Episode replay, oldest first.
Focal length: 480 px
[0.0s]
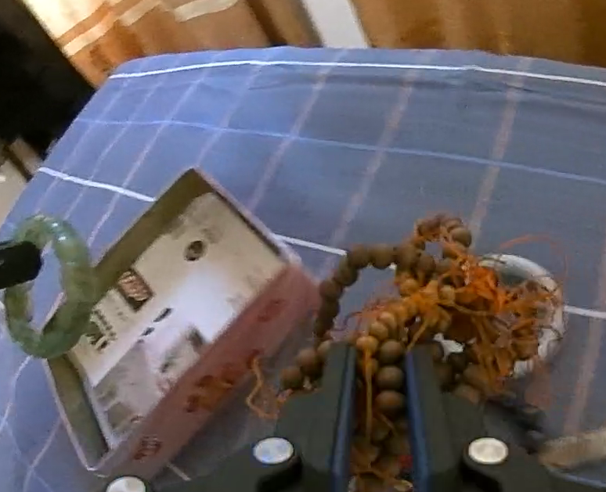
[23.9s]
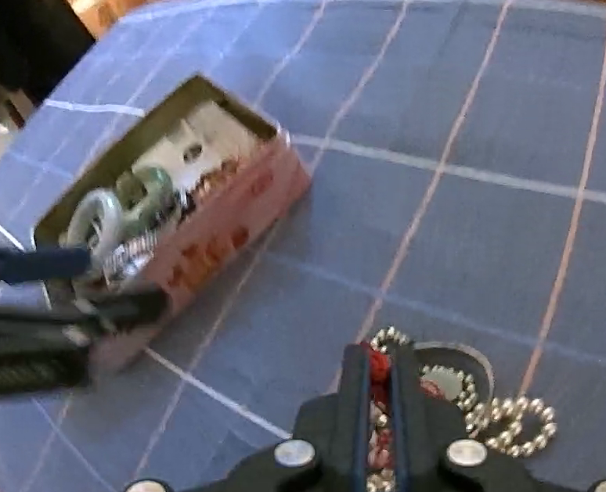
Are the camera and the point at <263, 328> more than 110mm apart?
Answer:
Yes
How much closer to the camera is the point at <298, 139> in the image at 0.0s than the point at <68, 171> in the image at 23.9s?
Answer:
73mm
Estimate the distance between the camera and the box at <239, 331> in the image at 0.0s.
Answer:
About 278mm
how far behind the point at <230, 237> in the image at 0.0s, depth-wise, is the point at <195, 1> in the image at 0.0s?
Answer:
About 424mm
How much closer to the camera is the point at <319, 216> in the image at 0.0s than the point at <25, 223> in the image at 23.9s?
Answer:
113mm
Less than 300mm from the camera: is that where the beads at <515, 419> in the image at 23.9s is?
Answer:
Yes
